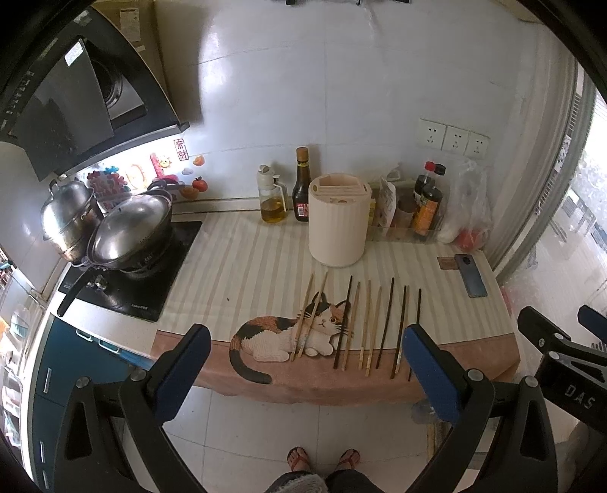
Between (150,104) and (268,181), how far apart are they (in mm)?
424

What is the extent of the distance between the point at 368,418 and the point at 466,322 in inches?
32.53

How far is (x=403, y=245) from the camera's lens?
675 mm

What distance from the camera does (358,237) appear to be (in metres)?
0.565

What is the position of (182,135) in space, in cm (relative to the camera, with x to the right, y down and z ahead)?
(-40.0, -39.8, 60.2)

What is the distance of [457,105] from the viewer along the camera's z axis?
456 mm

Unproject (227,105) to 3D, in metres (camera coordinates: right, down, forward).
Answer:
(-0.225, -0.437, 0.535)

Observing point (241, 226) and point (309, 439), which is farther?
point (309, 439)

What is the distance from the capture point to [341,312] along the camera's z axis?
540 millimetres

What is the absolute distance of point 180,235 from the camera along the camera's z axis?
0.742 m

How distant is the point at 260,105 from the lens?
1.771 feet

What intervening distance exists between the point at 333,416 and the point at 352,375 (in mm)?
794

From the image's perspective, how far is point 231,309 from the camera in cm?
55.5

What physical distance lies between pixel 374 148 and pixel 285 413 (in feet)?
4.074

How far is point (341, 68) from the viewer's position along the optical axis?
17.48 inches

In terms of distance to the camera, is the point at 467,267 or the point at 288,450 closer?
the point at 467,267

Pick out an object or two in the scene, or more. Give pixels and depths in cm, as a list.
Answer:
- cream cylindrical utensil holder (338, 220): 50.9 cm
- stove (133, 273): 60.9 cm

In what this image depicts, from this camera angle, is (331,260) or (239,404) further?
(239,404)
